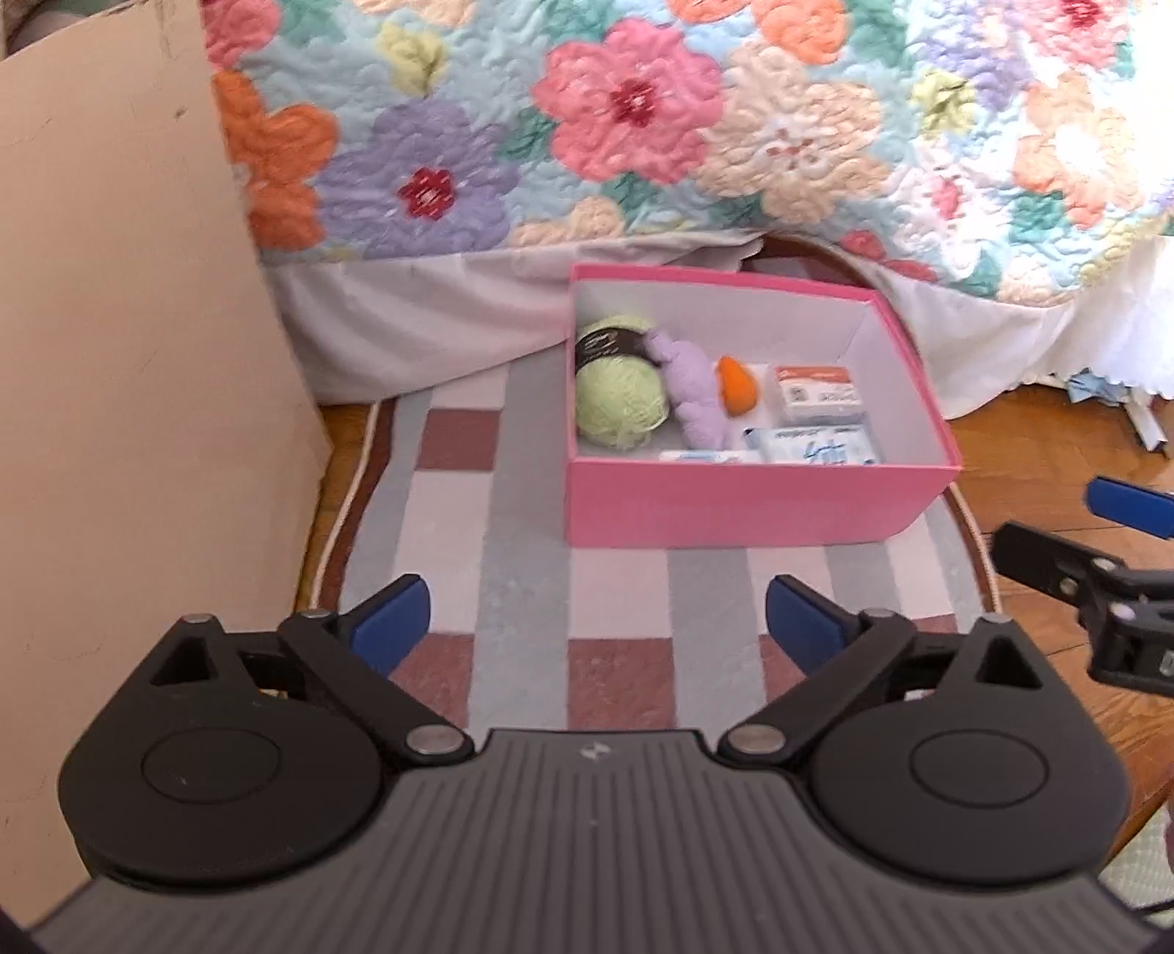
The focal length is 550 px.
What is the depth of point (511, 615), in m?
0.363
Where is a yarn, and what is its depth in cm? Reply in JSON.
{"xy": [621, 402], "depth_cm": 40.6}
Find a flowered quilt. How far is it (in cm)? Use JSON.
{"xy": [963, 144], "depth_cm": 33.0}
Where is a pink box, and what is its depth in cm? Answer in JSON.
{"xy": [633, 501], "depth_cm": 34.7}
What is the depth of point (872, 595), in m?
0.386
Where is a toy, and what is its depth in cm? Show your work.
Location: (687, 369)
Edge pixels: (673, 340), (718, 449)
Size in the image = sqrt((718 - 673)^2 + (449 - 340)^2) = 118 px
Real size: about 9.3 cm
Distance from the camera = focal length * real size / size in the image = 550 * 9.3 / 118 = 43.3 cm
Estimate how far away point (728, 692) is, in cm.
33.7
